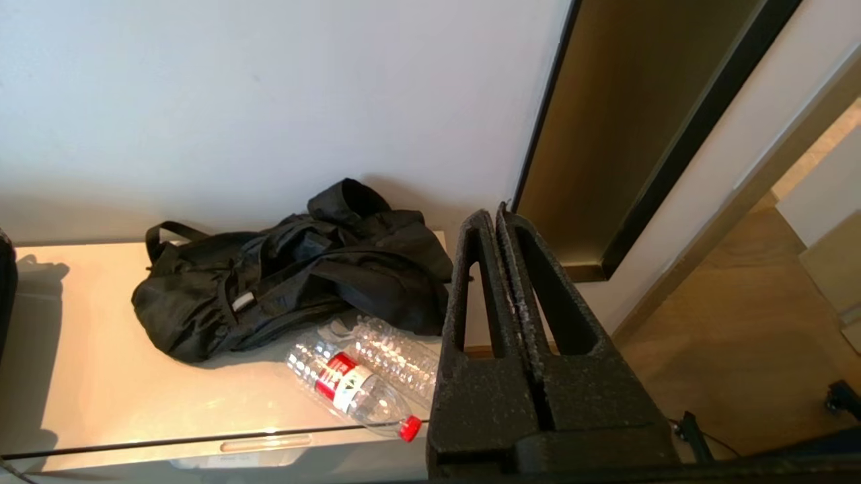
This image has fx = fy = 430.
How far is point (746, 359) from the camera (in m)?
1.64
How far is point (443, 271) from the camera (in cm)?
65.3
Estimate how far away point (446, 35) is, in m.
0.52
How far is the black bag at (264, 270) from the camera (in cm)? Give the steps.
Actual span: about 44.9 cm
Opposite edges: (139, 285), (443, 251)
Span in pixels = sqrt((443 - 139)^2 + (285 - 251)^2) = 306 px
Depth = focal length * actual span / span in pixels = 430 * 44.9 / 306 = 63.1 cm
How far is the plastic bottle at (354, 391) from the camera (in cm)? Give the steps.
Actual span: about 21.3 cm
Opposite edges: (291, 346), (415, 435)
Span in pixels = sqrt((415 - 291)^2 + (435 - 346)^2) = 153 px
Depth = focal length * actual span / span in pixels = 430 * 21.3 / 153 = 59.9 cm
